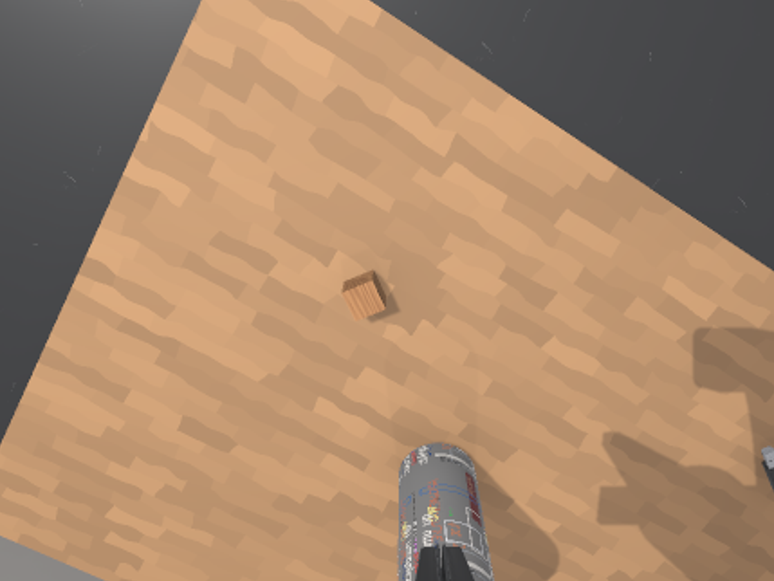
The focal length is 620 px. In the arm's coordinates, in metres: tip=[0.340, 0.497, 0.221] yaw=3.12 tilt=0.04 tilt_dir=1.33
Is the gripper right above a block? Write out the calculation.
Block: pixel (363, 295)
Going straight down, the gripper lands at: (416, 243)
Error right in the picture ≈ -0.031 m
Error up in the picture ≈ -0.026 m
Picture right, in the arm's axes = (cos(yaw), sin(yaw)) = (cos(3.12), sin(3.12)) = (-1.000, 0.022)
Picture up, in the arm's axes = (-sin(yaw), cos(yaw)) = (-0.022, -1.000)
Move = error right × picture right + error up × picture up = -0.031 × (-1.000, 0.022) + (-0.026) × (-0.022, -1.000) = (0.032, 0.025) m
Target = tip + move = (0.340, 0.497) + (0.032, 0.025) = (0.372, 0.522) m
Distance to move = √(0.032² + 0.025²) = 0.041 m
Lined up (within 0.02 m)? 0.041 ≥ 0.02, so no
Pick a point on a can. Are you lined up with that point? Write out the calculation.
Can: pixel (441, 516)
Going straight down, the gripper lands at: (416, 243)
Error right in the picture ≈ 0.014 m
Error up in the picture ≈ -0.140 m
Picture right, in the arm's axes = (cos(yaw), sin(yaw)) = (cos(3.12), sin(3.12)) = (-1.000, 0.022)
Picture up, in the arm's axes = (-sin(yaw), cos(yaw)) = (-0.022, -1.000)
Move = error right × picture right + error up × picture up = 0.014 × (-1.000, 0.022) + (-0.140) × (-0.022, -1.000) = (-0.011, 0.140) m
Target = tip + move = (0.340, 0.497) + (-0.011, 0.140) = (0.329, 0.637) m
Distance to move = √((-0.011)² + 0.140²) = 0.140 m
Lined up (within 0.02 m)? 0.140 ≥ 0.02, so no
